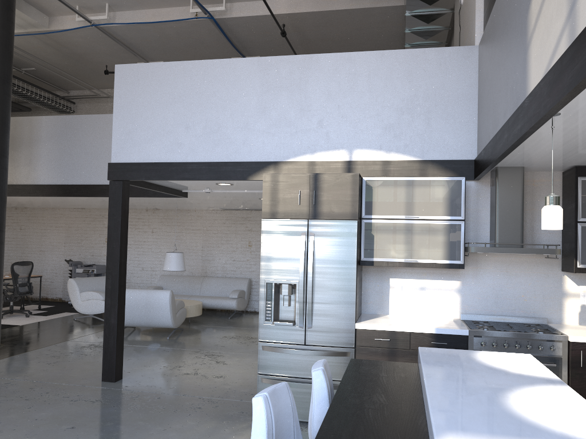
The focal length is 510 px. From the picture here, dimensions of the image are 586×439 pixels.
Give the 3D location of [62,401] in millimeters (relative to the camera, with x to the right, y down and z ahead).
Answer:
(-2188, 1653, 4808)

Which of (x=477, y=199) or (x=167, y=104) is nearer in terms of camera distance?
(x=477, y=199)

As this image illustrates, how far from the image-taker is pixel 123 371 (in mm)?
5949

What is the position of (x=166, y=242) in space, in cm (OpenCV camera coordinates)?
(-295, 34, 1180)

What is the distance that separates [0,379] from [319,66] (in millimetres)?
4776

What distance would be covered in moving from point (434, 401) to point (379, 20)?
7434 mm

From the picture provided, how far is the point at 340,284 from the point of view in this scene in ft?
14.3

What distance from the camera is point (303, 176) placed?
452 centimetres

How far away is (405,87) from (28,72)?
9.44m

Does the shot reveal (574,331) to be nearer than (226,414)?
Yes

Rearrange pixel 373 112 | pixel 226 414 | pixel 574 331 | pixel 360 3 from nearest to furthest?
pixel 574 331, pixel 226 414, pixel 373 112, pixel 360 3

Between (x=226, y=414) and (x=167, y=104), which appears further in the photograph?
(x=167, y=104)

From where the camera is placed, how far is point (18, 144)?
8.20m

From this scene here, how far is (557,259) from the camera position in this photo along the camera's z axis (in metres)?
4.64

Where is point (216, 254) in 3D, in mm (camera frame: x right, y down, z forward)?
(-1735, 621, 11526)

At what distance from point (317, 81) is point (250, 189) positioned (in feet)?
7.18

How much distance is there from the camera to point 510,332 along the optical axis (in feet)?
13.4

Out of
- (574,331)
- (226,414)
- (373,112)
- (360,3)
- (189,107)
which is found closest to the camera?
(574,331)

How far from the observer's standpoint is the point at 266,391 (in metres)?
2.08

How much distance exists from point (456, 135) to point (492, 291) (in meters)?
1.51

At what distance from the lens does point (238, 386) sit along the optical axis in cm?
548

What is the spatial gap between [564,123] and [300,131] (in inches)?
108

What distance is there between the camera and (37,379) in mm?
5519
